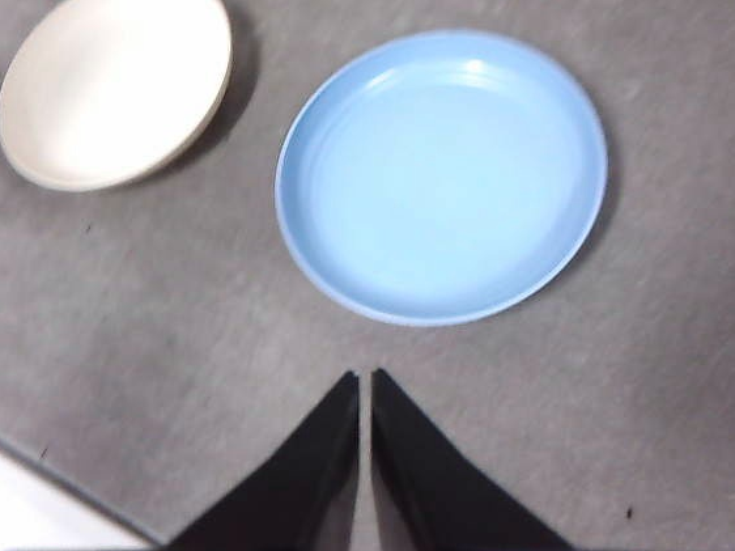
<question>What would you say the width of the blue plate located at (444, 168) is, in mm? Answer in JSON.</question>
<answer>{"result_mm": 200}</answer>
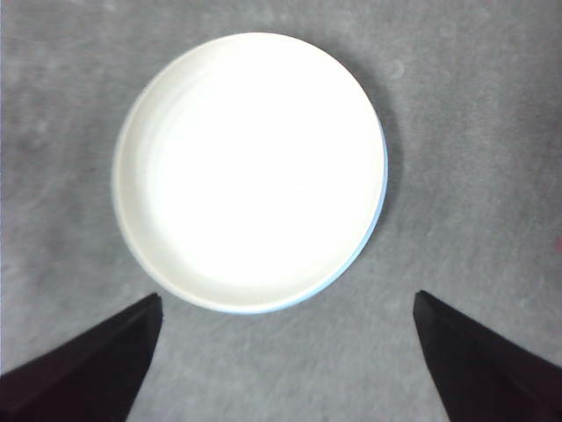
<question>What would you say the width of the white plate is, in mm? Answer in JSON.</question>
<answer>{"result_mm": 219}</answer>
